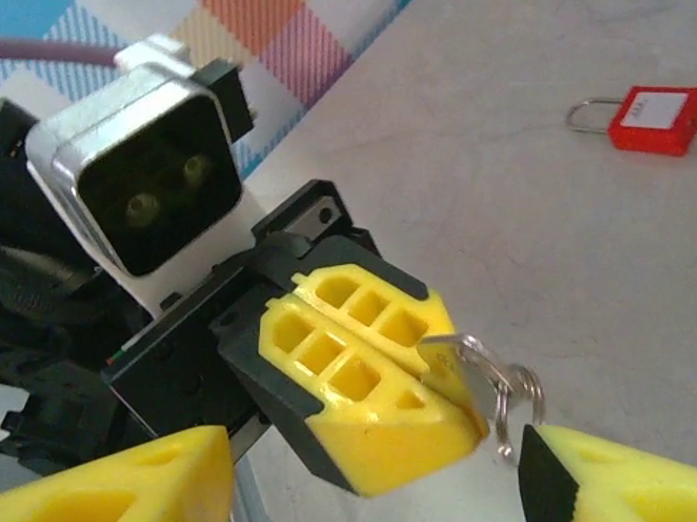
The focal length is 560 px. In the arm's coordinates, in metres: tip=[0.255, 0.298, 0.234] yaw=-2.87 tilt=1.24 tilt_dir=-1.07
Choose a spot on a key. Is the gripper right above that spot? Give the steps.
Key: at (464, 362)
Spot straight below the gripper: below the picture
Error right in the picture ≈ 0.007 m
Error up in the picture ≈ 0.026 m
Picture right, in the arm's axes = (cos(yaw), sin(yaw)) = (cos(-2.87), sin(-2.87)) = (-0.963, -0.268)
Picture up, in the arm's axes = (-sin(yaw), cos(yaw)) = (0.268, -0.963)
Move = error right × picture right + error up × picture up = 0.007 × (-0.963, -0.268) + 0.026 × (0.268, -0.963) = (0.000, -0.027) m
Target = tip + move = (0.255, 0.298) + (0.000, -0.027) = (0.255, 0.271) m
Distance to move = √(0.000² + (-0.027)²) = 0.027 m
Lined up (within 0.02 m)? 0.027 ≥ 0.02, so no
